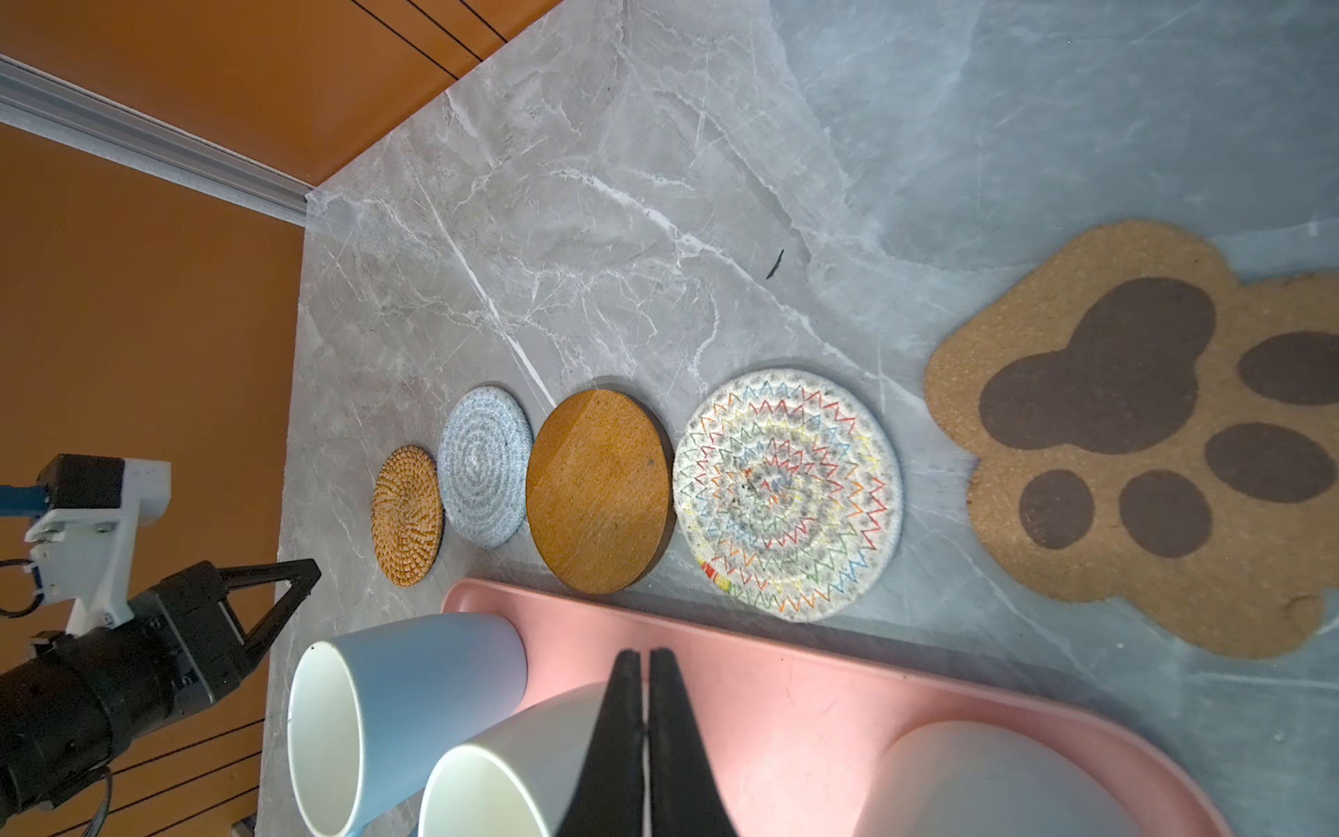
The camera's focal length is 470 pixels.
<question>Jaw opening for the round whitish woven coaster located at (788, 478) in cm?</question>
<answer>10.5 centimeters</answer>
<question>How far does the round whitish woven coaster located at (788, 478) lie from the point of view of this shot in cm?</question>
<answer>I'd estimate 21.2 centimeters.</answer>
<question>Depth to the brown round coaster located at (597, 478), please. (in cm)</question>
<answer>Depth: 27.0 centimeters.</answer>
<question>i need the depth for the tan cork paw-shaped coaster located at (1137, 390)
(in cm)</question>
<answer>The camera is 15.1 centimeters from the tan cork paw-shaped coaster located at (1137, 390).</answer>
